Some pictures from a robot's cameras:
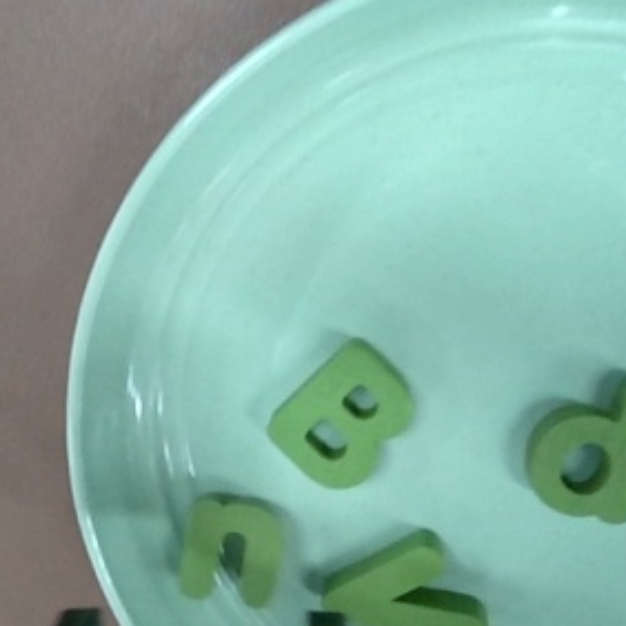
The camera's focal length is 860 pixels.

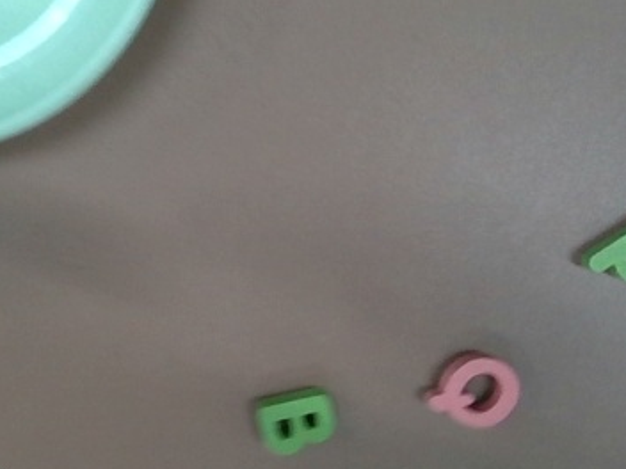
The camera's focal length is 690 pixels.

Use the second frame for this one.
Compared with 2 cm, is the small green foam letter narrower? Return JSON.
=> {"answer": false}
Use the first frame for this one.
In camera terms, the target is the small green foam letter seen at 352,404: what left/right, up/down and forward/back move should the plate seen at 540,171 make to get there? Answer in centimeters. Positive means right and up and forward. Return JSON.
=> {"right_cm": -3.8, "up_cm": -5.0, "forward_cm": 1.5}
